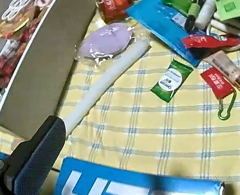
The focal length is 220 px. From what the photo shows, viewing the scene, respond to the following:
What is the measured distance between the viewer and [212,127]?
241 mm

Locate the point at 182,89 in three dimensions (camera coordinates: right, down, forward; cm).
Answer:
(8.0, -0.9, 28.1)

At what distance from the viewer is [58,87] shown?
368 millimetres

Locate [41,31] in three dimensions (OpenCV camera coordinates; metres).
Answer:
(-0.125, -0.097, 0.325)

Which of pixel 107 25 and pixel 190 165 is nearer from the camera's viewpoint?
pixel 190 165

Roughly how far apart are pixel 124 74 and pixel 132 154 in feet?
0.402

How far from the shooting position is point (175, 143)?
0.254 metres

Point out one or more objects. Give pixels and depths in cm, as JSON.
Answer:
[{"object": "white tray", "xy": [52, 54], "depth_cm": 35.1}, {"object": "lilac round pouch", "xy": [108, 42], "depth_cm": 36.1}, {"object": "white stick", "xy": [107, 83], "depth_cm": 33.7}, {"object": "red can", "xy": [114, 3], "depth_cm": 36.5}]

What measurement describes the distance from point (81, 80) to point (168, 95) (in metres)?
0.153

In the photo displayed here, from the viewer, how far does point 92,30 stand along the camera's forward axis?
40.9 centimetres

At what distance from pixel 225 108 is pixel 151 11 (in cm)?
17.2

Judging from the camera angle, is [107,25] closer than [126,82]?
No

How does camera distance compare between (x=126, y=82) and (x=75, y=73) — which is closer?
(x=126, y=82)

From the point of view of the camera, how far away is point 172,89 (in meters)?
0.285

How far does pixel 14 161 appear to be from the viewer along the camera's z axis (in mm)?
85

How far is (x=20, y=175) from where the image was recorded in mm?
79

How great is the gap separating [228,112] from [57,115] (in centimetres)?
25.6

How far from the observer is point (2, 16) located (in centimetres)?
55.2
